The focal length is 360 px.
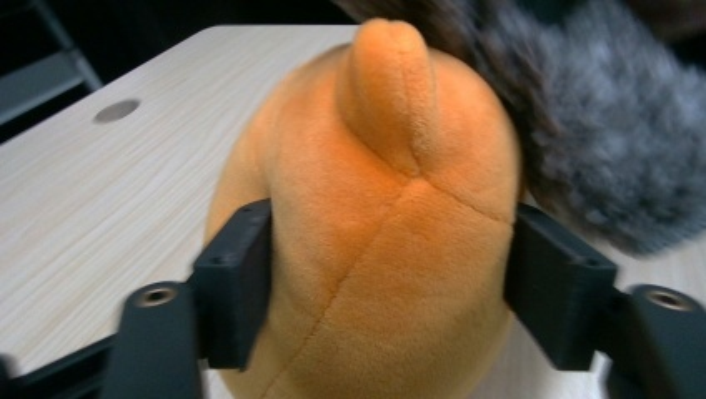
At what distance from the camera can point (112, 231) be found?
0.26m

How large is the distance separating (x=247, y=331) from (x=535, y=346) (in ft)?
0.45

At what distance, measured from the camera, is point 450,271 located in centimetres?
7.7

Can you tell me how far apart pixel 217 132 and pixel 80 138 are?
6.21 inches

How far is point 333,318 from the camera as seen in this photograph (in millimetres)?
78

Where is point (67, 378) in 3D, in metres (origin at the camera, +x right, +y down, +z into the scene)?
(-0.046, 0.029, 0.058)

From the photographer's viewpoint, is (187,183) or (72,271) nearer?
(72,271)

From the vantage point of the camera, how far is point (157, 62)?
49.9cm

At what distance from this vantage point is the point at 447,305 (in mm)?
79

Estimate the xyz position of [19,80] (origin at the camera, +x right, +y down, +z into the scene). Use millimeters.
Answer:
(-1456, -521, 1566)

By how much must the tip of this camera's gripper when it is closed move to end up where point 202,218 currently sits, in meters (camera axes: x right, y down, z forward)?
(-0.115, 0.006, 0.139)

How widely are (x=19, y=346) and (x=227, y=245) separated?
0.712ft

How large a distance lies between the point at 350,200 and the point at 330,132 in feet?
0.05

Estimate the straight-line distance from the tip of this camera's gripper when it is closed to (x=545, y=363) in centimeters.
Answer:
10.3

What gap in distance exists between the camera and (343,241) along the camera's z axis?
0.247 ft

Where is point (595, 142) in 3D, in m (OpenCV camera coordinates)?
(0.065, -0.016, 0.097)

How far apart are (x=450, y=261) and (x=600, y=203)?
58 millimetres

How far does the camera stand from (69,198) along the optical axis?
0.29 m

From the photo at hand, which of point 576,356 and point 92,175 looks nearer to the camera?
point 576,356

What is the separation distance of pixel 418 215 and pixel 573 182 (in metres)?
0.06

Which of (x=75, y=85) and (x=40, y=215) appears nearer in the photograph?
(x=40, y=215)

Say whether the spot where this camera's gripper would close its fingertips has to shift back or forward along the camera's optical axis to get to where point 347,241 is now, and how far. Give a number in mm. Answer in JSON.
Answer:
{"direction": "back", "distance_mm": 38}

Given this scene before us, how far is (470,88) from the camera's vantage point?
0.08 meters

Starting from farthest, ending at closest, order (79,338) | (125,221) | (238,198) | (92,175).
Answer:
(92,175) → (125,221) → (79,338) → (238,198)

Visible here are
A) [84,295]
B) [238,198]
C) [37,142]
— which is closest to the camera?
[238,198]

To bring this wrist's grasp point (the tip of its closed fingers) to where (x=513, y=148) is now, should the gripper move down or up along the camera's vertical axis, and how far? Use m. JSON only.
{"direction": "up", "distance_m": 0.019}

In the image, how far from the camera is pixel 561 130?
0.10 metres
